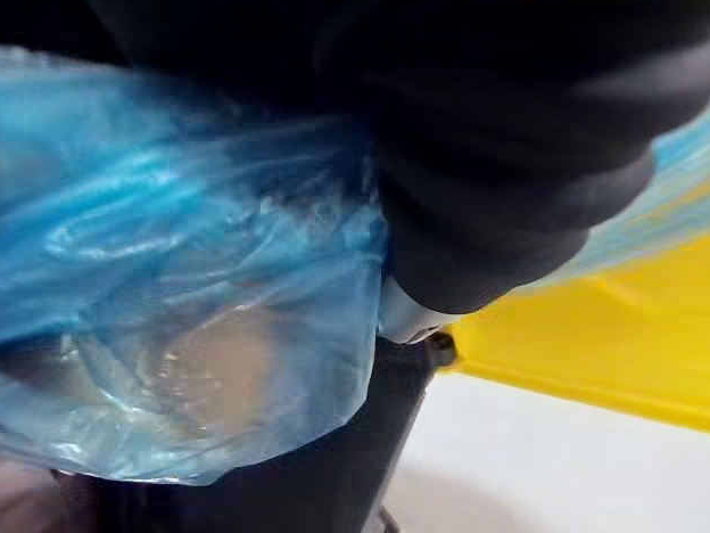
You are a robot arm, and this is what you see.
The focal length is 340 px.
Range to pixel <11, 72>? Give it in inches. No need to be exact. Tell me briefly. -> Pixel <11, 72> sits 3 inches from the camera.
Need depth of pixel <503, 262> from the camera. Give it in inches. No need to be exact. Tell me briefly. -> The distance from the camera to pixel <503, 262> is 3 inches.
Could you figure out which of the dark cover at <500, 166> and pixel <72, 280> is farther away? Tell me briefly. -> Comparing pixel <72, 280> and the dark cover at <500, 166>, the more distant object is pixel <72, 280>.
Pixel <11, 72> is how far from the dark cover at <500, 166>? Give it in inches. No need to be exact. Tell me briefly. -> Measured point to point, the dark cover at <500, 166> and pixel <11, 72> are 4 inches apart.
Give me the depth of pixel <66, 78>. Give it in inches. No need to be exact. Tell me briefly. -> Seen from the camera, pixel <66, 78> lies at a depth of 3 inches.
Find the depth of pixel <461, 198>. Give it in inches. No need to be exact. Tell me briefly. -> Pixel <461, 198> sits 3 inches from the camera.
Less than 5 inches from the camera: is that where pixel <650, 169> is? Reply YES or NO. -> YES
